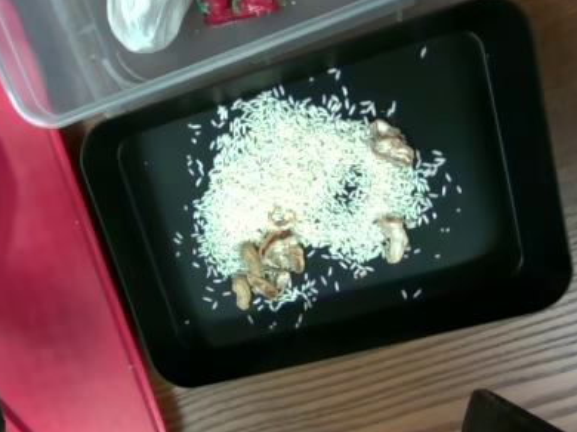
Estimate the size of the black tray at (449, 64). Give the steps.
Actual size ~ 27.9 cm
Edges: (116, 280), (548, 141)
Apparent size = sqrt((548 - 116)**2 + (280 - 141)**2) = 454 px
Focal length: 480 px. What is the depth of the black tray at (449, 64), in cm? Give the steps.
Distance from the camera = focal length * actual size / apparent size = 480 * 27.9 / 454 = 29.5 cm
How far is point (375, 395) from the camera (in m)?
0.353
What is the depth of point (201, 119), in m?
0.324
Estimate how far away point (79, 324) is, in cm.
36.9
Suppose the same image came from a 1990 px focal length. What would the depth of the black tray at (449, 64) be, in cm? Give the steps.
Distance from the camera = focal length * actual size / apparent size = 1990 * 27.9 / 454 = 122.3 cm
